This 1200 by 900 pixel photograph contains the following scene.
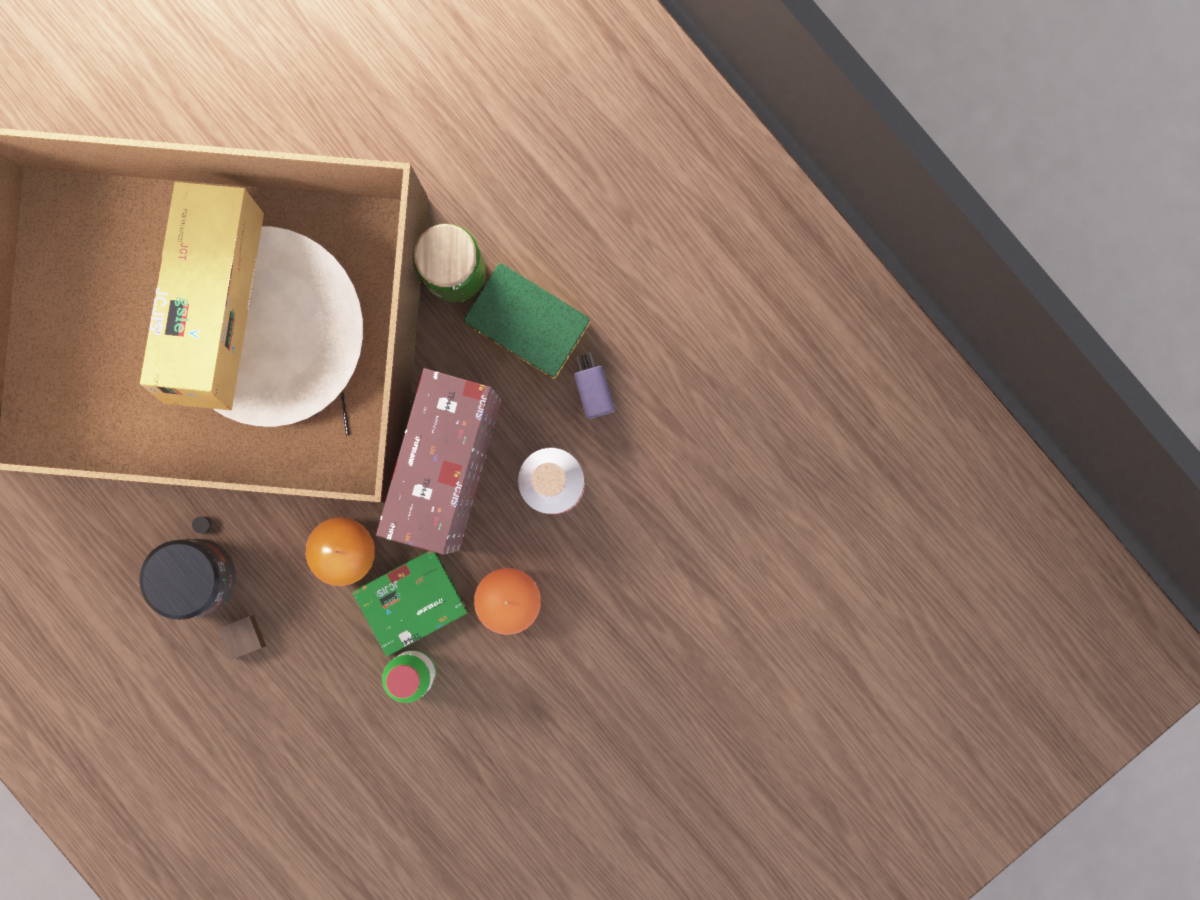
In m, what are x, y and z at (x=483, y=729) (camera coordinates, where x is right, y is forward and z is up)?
(-0.113, 2.310, -0.271)

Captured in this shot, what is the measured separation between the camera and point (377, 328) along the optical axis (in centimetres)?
231.8

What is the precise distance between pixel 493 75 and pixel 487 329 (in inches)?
9.98

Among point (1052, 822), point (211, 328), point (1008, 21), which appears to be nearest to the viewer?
point (211, 328)

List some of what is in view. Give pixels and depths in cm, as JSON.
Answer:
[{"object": "box", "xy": [410, 602], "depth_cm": 228.5}, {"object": "cube", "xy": [241, 637], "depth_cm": 228.0}]

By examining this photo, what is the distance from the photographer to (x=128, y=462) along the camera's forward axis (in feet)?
7.59

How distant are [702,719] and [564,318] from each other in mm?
410

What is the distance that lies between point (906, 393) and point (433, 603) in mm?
501

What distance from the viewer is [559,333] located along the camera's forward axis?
7.498 ft

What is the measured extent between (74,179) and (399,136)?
12.55 inches

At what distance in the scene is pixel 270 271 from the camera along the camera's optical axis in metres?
2.28

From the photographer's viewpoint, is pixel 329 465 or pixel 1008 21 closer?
pixel 329 465

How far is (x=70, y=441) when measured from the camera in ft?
7.59

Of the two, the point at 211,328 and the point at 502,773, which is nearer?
the point at 211,328

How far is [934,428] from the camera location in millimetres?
2318

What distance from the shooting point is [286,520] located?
2316 millimetres

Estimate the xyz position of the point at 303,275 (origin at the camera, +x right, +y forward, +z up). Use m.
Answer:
(-0.283, 2.274, 0.166)

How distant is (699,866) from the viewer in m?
2.31
